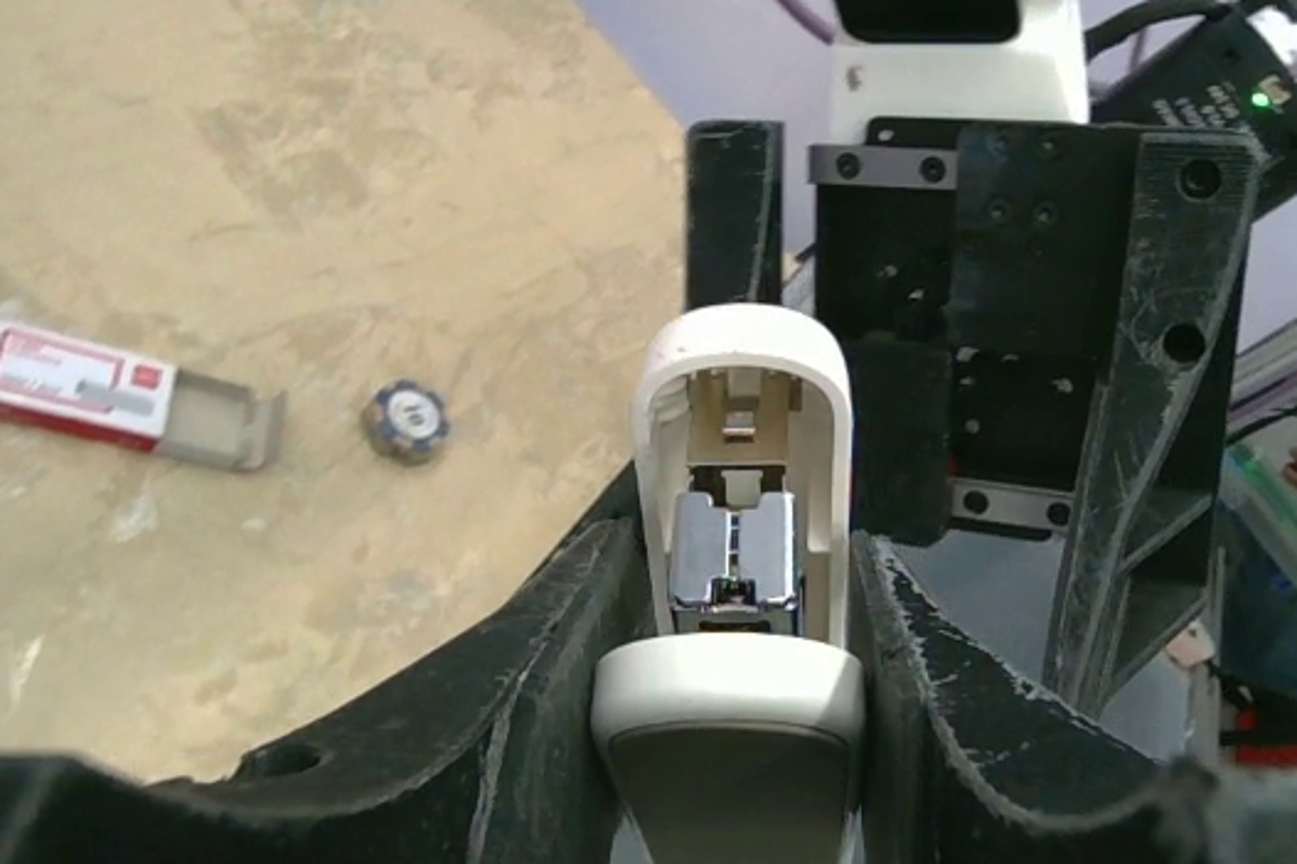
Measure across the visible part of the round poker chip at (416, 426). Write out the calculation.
Physical size ≈ 4.1 cm
Edge pixels: (366, 405), (446, 439)
Size in pixels = √((446 − 366)² + (439 − 405)²) = 87 px
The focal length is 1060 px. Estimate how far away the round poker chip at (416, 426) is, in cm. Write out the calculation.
Depth = focal length × physical size ÷ size in pixels = 1060 × 4.1 ÷ 87 = 50.0 cm
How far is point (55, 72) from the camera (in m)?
0.505
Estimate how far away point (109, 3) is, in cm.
54.7
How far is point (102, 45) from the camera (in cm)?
53.1
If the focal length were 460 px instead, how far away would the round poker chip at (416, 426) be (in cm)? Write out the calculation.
Depth = focal length × physical size ÷ size in pixels = 460 × 4.1 ÷ 87 = 21.7 cm
